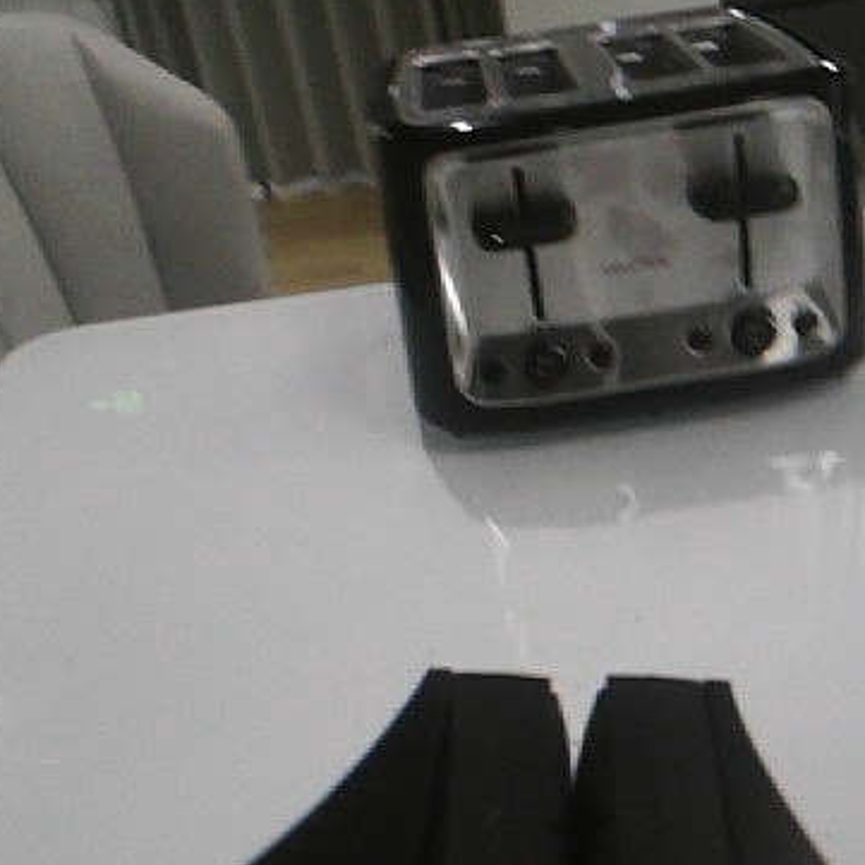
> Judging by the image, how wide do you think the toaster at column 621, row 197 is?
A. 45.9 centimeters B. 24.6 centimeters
B.
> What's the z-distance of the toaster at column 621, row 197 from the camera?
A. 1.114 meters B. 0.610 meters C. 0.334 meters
B.
